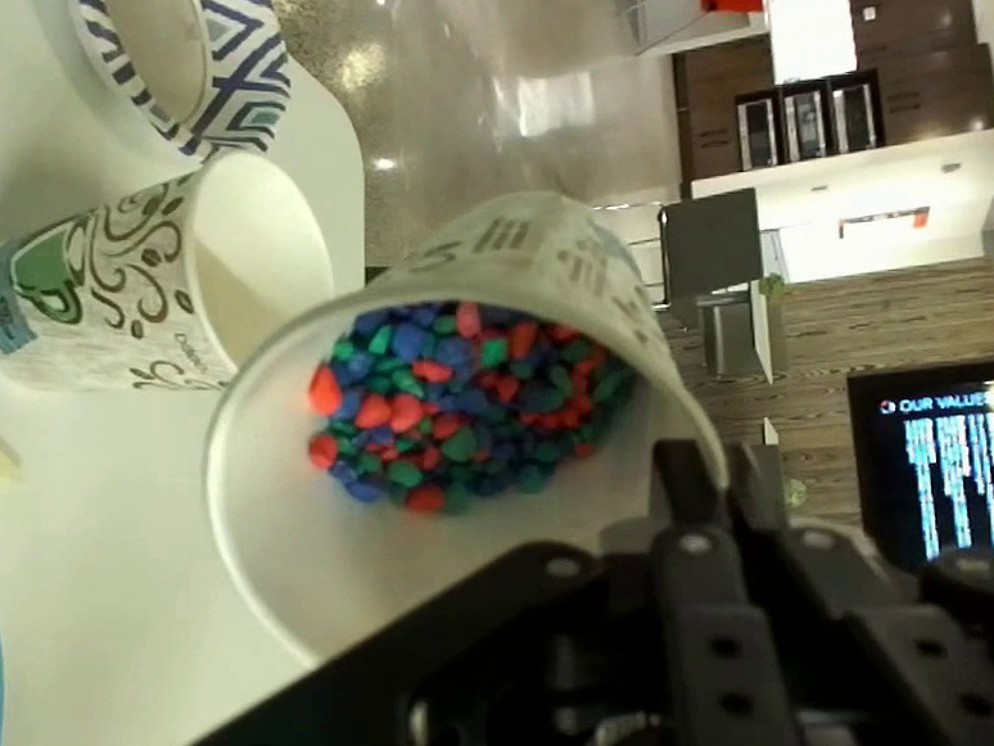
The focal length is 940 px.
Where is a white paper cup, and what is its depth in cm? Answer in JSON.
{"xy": [132, 299], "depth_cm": 30.8}
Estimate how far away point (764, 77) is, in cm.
676.4
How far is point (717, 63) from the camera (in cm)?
690.6
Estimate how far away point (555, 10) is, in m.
4.426
